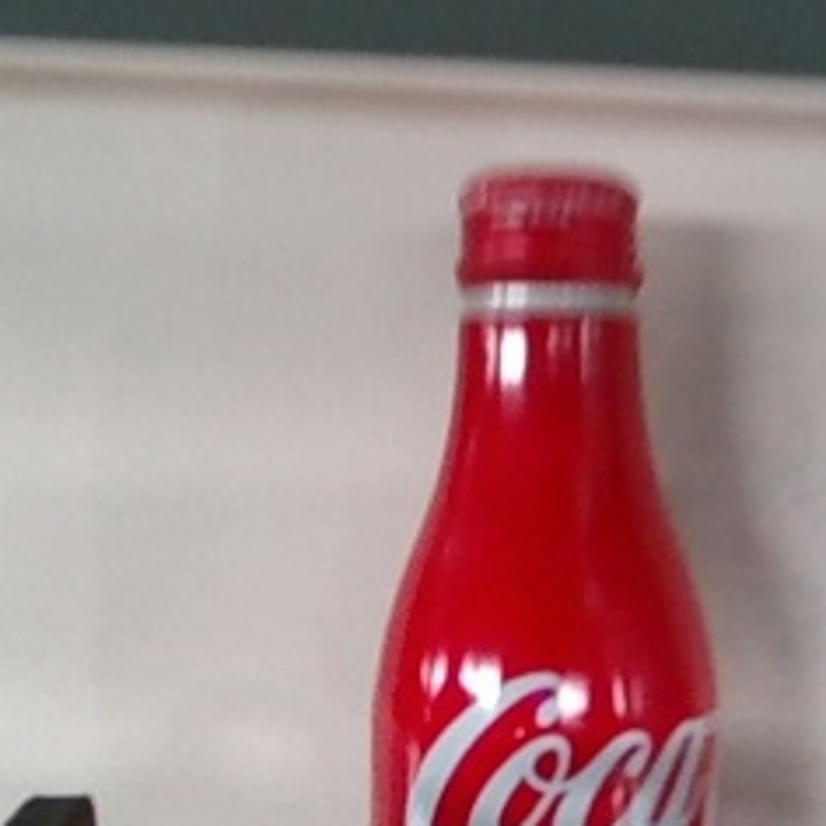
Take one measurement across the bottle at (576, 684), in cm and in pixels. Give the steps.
Actual size ≈ 4.9 cm
Edge pixels: (379, 684), (712, 684)
Size in the image = 712 − 379 = 333 px
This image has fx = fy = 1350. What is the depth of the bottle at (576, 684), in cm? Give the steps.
Depth = focal length × actual size ÷ size in the image = 1350 × 4.9 ÷ 333 = 19.9 cm
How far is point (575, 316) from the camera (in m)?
0.20
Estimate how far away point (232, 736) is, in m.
0.25
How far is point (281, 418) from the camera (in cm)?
25.1
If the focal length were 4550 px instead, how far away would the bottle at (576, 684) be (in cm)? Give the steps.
Depth = focal length × actual size ÷ size in the image = 4550 × 4.9 ÷ 333 = 67.0 cm
